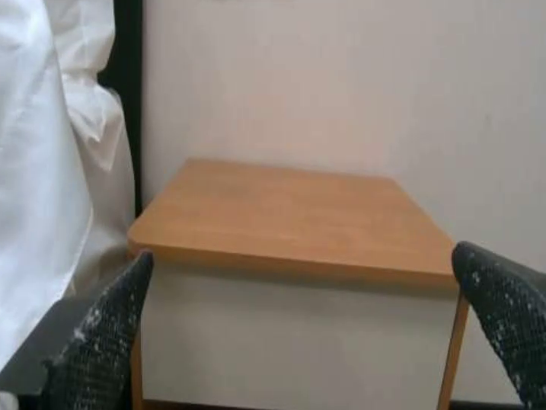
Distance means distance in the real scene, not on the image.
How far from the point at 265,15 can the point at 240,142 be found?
0.177 metres

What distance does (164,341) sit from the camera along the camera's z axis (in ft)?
1.430

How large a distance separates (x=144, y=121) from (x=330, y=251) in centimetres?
45.2

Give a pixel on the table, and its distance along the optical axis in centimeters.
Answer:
[288,214], 50.8 centimeters

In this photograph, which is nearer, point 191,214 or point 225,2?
point 191,214

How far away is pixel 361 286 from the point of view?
16.54 inches

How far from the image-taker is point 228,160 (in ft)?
2.388

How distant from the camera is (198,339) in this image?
1.427 feet

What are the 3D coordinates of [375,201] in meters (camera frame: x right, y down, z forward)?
(0.162, -0.003, 0.584)

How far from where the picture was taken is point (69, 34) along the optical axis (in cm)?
51.1

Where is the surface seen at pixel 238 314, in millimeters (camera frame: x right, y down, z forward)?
(-40, 96, 427)

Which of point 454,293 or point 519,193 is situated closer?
point 454,293

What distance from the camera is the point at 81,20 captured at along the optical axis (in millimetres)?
525

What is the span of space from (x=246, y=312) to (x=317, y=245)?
101 mm

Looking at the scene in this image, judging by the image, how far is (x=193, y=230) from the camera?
1.434 ft

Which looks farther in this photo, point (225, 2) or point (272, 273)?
point (225, 2)

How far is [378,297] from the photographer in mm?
423

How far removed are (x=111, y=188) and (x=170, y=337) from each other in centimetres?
18.9
